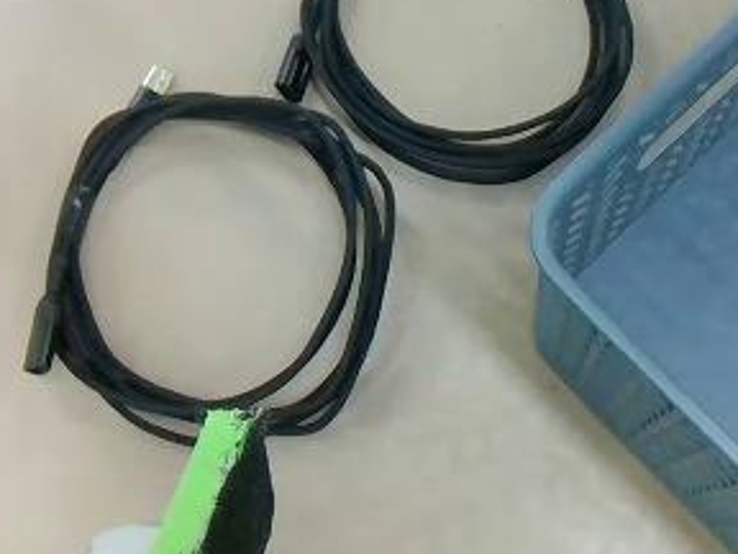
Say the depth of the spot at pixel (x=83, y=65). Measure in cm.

Roughly 46.5 centimetres.

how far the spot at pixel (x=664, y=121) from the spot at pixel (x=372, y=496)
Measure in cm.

I get 19.6 centimetres.

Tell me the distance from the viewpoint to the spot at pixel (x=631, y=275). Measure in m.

Depth: 0.411 metres.

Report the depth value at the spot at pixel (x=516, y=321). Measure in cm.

It's roughly 41.0 centimetres from the lens.

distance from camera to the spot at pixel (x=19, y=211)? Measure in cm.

The spot at pixel (x=19, y=211) sits about 44.1 centimetres away.

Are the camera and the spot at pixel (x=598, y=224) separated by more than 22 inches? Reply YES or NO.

NO

